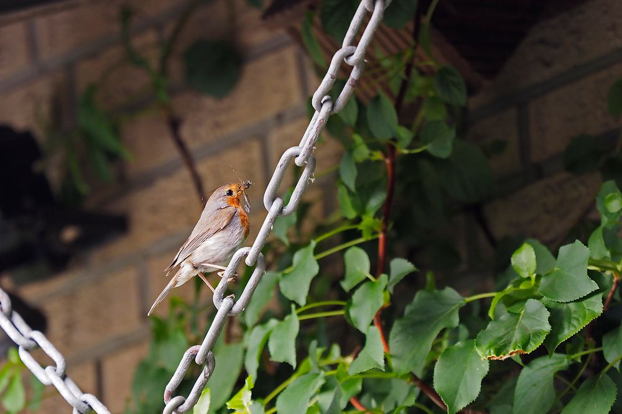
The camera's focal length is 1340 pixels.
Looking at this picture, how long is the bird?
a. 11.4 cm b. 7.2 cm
a
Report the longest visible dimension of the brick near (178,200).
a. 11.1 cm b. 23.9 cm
b
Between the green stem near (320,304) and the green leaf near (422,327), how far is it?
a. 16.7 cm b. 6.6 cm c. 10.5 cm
c
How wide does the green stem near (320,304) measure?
0.3 cm.
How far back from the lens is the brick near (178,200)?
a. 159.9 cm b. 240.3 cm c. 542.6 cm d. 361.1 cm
a
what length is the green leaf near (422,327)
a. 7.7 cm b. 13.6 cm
a
